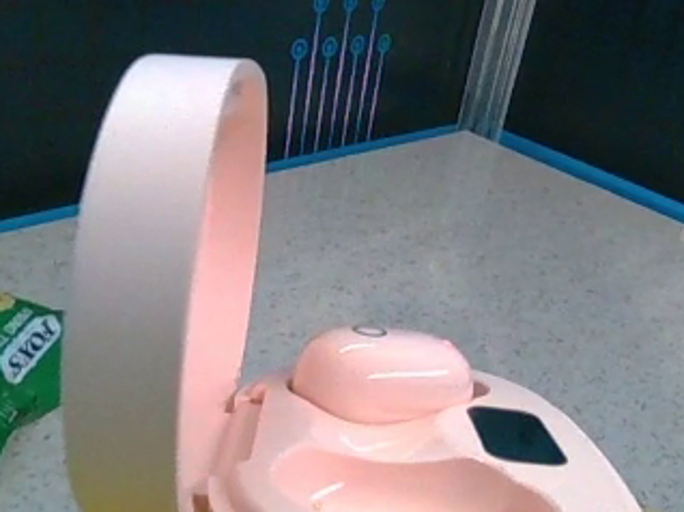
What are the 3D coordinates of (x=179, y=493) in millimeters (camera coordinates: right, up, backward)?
(-13, -19, -68)

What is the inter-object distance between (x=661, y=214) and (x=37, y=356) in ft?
2.007

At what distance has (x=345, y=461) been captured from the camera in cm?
7.8

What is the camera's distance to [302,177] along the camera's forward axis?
679mm

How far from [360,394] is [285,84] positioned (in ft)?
2.096

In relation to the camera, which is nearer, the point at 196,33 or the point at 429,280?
the point at 429,280

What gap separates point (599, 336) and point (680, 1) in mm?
408

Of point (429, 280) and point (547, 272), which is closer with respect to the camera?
point (429, 280)

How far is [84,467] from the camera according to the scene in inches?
2.68

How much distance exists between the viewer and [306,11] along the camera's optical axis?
0.691 meters

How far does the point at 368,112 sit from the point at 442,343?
2.379 feet

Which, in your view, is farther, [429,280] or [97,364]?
[429,280]

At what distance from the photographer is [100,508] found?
0.070 m

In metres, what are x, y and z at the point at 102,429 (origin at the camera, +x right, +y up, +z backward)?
(-0.018, -0.013, -0.066)

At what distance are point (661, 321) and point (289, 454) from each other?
529 millimetres

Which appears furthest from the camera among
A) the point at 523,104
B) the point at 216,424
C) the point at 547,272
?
the point at 523,104

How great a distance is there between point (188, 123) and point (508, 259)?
558mm

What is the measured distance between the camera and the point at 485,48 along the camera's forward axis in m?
0.881

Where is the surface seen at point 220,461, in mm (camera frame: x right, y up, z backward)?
(-11, -19, -80)

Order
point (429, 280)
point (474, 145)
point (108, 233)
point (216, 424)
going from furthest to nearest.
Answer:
point (474, 145) > point (429, 280) > point (216, 424) > point (108, 233)

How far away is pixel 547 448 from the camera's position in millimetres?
82

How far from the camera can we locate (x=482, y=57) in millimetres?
886

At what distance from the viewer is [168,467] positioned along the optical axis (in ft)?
0.219
